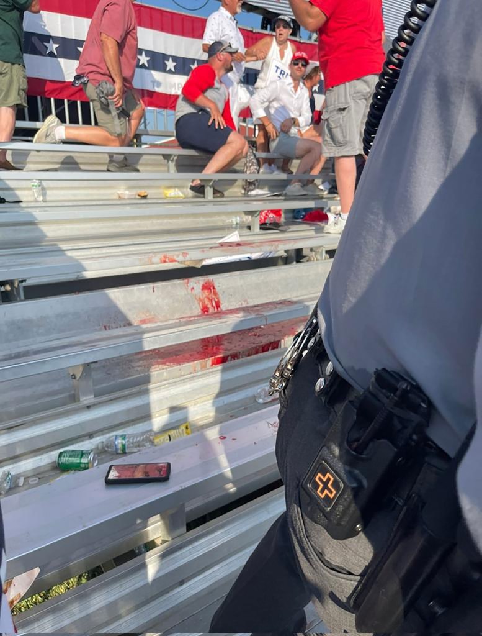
Hey, how wide's the plastic water bottle located at column 128, row 443? Tell me briefly.
=> The plastic water bottle located at column 128, row 443: about 0.2ft.
How far off is the smartphone on bleacher from whoever took this picture? Answer in a sentence.
=> I'd estimate 5.1ft.
What would the smartphone on bleacher measure tip to tip? Tell me briefly.
=> 0.5ft or so.
